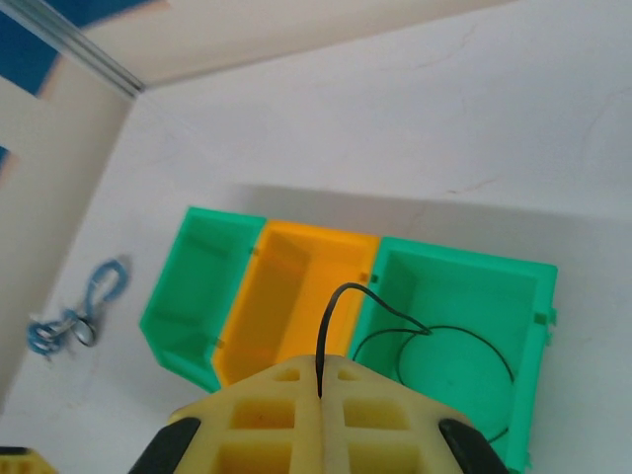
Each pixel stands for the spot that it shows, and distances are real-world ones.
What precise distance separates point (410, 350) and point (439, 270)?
8.3cm

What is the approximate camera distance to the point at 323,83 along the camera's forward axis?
518 millimetres

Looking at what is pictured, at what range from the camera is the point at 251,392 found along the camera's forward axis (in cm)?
7.2

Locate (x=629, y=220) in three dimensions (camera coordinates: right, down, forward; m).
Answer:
(0.241, -0.012, 0.293)

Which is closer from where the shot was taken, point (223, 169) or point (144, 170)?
point (223, 169)

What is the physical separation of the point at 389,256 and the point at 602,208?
17.5 centimetres

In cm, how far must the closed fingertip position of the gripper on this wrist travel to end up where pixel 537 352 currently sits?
18.9

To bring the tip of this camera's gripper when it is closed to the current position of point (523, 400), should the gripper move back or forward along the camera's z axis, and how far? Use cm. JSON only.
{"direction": "forward", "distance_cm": 12.7}

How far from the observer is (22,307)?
2.297ft

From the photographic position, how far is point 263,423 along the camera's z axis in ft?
0.242

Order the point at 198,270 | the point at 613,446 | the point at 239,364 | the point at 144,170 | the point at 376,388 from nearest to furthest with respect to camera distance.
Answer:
the point at 376,388
the point at 613,446
the point at 239,364
the point at 198,270
the point at 144,170

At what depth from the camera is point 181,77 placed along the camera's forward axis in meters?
0.746

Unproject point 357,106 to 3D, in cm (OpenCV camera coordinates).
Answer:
(5.4, -16.0, 47.3)

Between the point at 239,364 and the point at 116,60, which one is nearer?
the point at 239,364

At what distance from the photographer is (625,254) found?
11.30 inches

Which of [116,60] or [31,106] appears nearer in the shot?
[31,106]

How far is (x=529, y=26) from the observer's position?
394mm

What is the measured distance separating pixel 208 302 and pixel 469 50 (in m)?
0.414

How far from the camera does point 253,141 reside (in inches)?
21.61

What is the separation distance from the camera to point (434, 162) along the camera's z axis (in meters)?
0.395

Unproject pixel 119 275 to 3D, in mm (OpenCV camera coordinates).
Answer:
(-289, 57, 576)

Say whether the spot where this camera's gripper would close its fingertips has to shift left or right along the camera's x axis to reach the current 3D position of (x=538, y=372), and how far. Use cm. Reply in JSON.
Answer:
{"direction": "right", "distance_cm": 12.9}

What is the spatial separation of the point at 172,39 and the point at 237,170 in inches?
11.83

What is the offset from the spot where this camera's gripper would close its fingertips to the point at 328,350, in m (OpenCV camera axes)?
(0.012, 0.074, 0.277)

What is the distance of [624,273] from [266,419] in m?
0.318

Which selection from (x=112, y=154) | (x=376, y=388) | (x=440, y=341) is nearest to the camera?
(x=376, y=388)

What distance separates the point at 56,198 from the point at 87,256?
166mm
